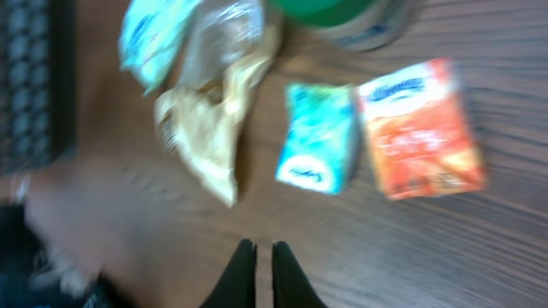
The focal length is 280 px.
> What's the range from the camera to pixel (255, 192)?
About 0.262 meters
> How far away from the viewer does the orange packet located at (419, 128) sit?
About 0.155 meters
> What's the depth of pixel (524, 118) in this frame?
About 0.150 meters
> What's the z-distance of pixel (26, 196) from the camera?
About 0.686 meters
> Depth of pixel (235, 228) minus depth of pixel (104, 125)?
About -0.143 meters
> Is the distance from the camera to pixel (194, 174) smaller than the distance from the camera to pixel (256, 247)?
No
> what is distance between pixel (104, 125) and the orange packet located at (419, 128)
About 0.434 meters
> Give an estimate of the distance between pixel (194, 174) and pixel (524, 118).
About 0.279 meters
